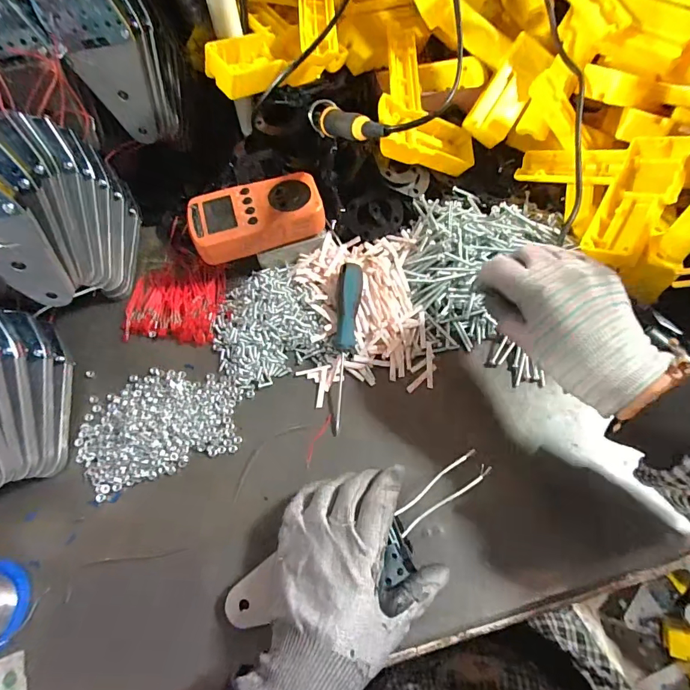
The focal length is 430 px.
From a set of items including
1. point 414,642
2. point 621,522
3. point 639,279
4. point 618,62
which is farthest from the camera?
point 618,62

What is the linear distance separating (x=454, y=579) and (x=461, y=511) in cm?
4.9

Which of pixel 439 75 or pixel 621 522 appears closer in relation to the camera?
pixel 621 522

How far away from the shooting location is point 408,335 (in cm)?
40.7

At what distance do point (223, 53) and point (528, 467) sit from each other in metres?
0.457

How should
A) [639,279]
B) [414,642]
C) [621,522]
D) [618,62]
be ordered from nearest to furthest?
[414,642] → [621,522] → [639,279] → [618,62]

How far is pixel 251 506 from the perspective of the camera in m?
0.358

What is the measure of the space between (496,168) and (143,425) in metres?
0.442

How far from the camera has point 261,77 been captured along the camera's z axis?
1.294 ft

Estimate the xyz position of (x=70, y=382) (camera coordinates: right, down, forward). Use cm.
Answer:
(-25.1, 3.4, 39.4)

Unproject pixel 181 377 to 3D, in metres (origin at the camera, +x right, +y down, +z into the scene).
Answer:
(-0.154, 0.031, 0.408)

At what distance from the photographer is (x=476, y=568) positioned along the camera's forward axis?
0.329 metres

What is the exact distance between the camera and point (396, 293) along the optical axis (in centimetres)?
41.4

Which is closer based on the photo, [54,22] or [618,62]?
[54,22]

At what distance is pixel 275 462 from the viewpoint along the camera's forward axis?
0.372 meters

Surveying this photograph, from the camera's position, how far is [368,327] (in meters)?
0.413

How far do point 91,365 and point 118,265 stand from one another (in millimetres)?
103

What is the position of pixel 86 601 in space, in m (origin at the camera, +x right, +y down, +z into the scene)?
(-0.204, 0.203, 0.340)

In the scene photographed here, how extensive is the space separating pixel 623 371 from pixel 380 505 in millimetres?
178

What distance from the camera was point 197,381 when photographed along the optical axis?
40.7 centimetres

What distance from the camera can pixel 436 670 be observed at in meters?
0.418

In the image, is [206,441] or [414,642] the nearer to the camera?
[414,642]

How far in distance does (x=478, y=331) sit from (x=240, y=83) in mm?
314
